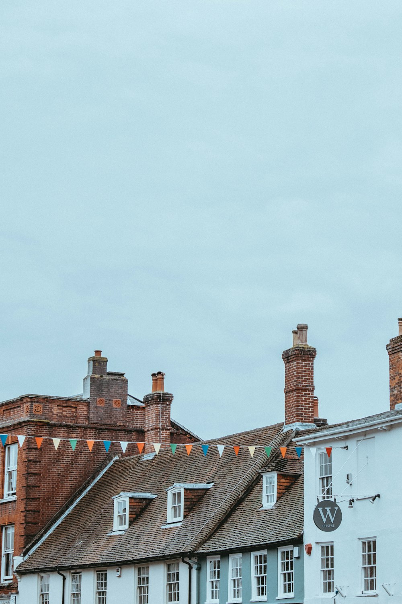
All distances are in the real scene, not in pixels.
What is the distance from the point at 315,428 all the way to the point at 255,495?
303 centimetres

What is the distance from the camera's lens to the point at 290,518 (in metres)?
30.7

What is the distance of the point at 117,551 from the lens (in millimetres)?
36531

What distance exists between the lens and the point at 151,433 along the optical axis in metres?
43.9

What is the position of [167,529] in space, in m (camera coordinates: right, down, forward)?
(-1.15, 7.78, 35.81)

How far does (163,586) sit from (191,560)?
200 cm

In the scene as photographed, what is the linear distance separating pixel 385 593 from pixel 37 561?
1843 cm

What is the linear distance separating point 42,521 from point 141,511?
6.26 m

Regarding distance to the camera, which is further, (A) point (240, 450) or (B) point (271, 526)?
(A) point (240, 450)

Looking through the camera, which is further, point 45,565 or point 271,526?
point 45,565

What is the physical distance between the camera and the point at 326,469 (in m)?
29.5

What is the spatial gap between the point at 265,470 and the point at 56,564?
34.8 ft

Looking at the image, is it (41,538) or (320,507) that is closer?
(320,507)

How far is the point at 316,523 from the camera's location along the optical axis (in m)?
27.0

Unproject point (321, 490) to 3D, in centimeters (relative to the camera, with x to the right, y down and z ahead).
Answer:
(337, 527, 2934)

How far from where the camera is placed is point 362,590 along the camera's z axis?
2708cm

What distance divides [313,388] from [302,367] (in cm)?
82

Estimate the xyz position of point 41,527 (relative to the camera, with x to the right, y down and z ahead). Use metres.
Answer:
(-6.55, 9.24, 42.91)

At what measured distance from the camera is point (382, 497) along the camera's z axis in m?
27.0

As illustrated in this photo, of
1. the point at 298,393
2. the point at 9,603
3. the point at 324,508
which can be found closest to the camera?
the point at 324,508

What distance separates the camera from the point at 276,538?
29875 millimetres

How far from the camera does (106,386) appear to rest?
151 feet

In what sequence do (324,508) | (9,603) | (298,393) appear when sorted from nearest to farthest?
1. (324,508)
2. (298,393)
3. (9,603)
